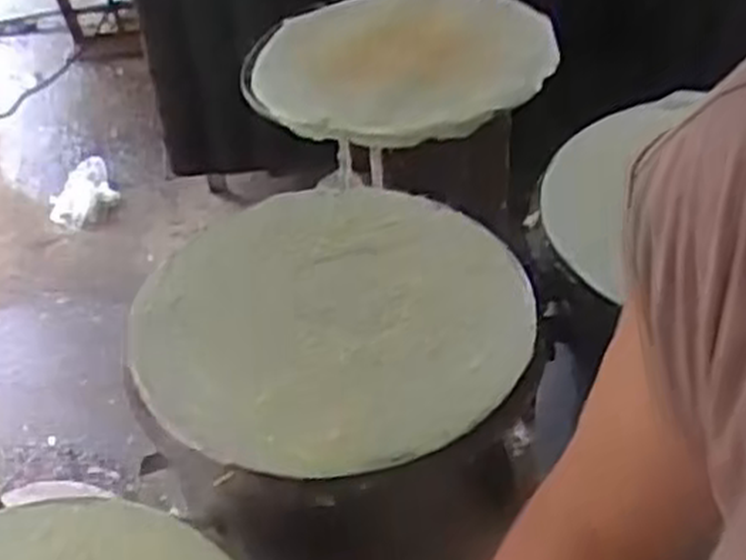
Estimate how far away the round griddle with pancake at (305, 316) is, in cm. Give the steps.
Edges: (127, 331), (536, 331)
True span ≈ 40.5 cm
Apparent span = 536 − 127 = 409 px
Focal length ≈ 930 px
Depth = focal length × true span / apparent span = 930 × 40.5 / 409 = 92.1 cm
